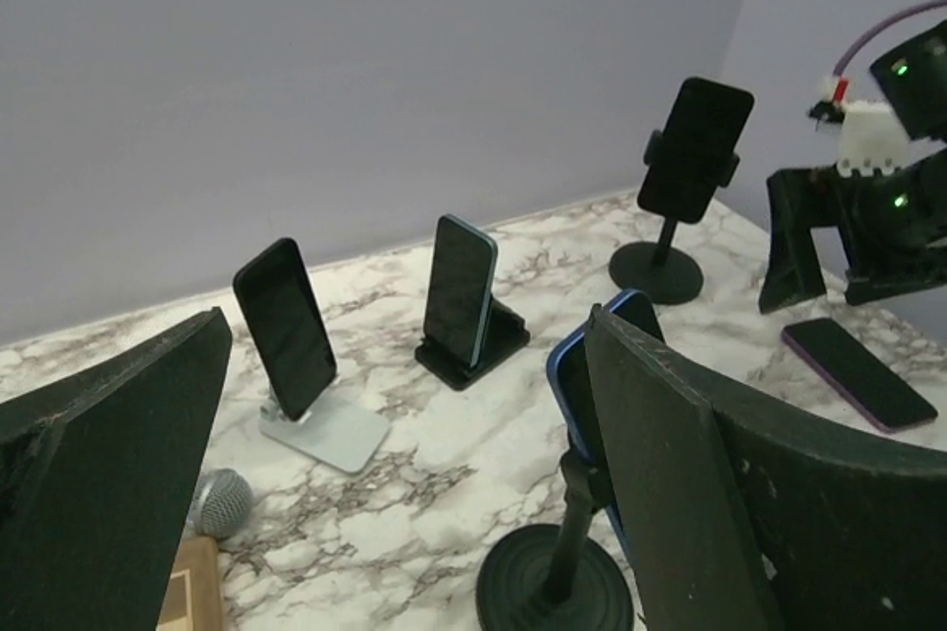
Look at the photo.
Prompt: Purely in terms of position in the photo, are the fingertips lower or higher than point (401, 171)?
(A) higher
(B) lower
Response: (B)

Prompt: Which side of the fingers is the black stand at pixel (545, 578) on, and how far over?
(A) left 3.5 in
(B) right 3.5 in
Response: (B)

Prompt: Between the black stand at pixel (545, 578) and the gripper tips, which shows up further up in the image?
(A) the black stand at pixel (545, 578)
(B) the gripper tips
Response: (B)

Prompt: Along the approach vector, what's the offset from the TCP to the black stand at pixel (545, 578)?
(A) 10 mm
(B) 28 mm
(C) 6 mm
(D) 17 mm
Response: (B)

